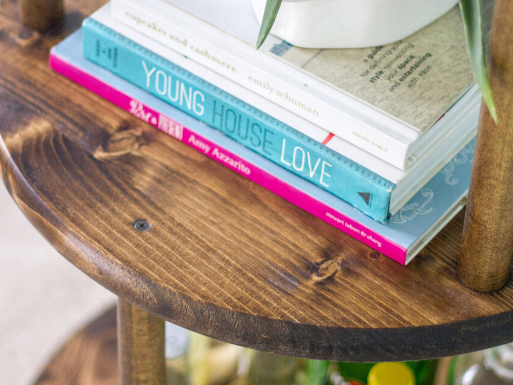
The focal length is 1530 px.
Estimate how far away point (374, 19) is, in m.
0.90
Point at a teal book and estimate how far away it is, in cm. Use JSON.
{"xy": [239, 120], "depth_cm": 91.9}
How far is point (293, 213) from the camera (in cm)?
91.1
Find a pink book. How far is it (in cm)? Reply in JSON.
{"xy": [276, 177], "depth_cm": 91.3}
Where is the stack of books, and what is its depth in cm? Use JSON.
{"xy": [287, 92], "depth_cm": 89.3}
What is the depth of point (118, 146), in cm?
93.6
